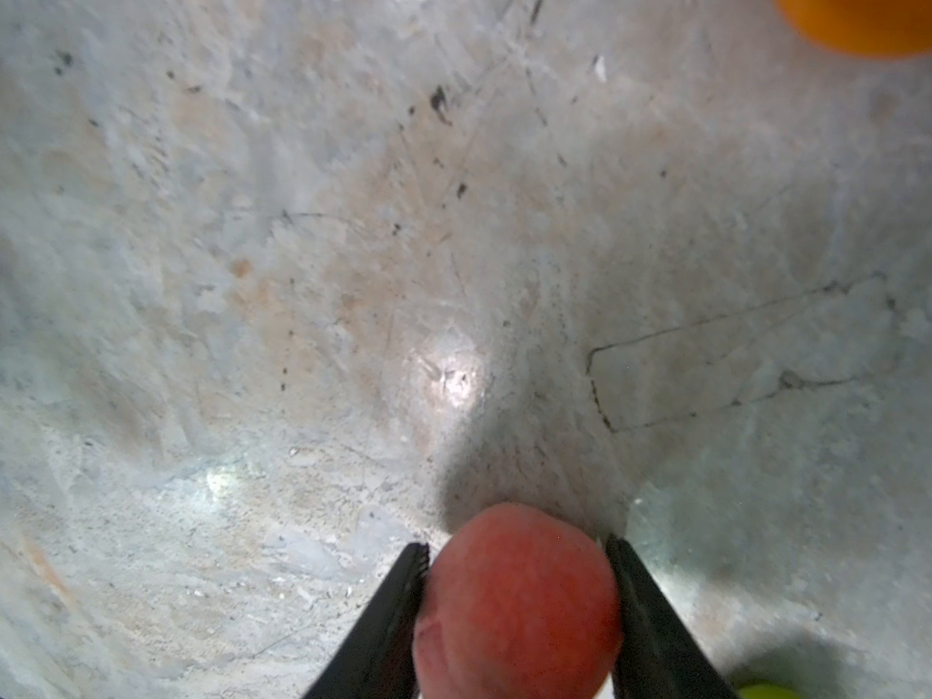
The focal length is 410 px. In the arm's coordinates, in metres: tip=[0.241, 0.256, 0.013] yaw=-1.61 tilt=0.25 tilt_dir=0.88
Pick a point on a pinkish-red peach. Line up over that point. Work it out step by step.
Pinkish-red peach: at (521, 607)
Spot straight below the gripper: (509, 563)
Offset right in the image ≈ 0.006 m
Offset up in the image ≈ 0.010 m (measured in the arm's xy plane; from this camera angle, the point appears below the landing spot)
Image right, in the arm's axes = (cos(yaw), sin(yaw)) = (cos(-1.61), sin(-1.61)) = (-0.039, -0.999)
Image up, in the arm's axes = (-sin(yaw), cos(yaw)) = (0.999, -0.039)
Move = offset right × image right + offset up × image up = 0.006 × (-0.039, -0.999) + 0.010 × (0.999, -0.039) = (0.010, -0.006) m
Goal = tip + move = (0.241, 0.256) + (0.010, -0.006) = (0.251, 0.250) m
Length of the move = √(0.010² + (-0.006)²) = 0.012 m
Already lined up (within 0.02 m)? 0.012 < 0.02, so yes
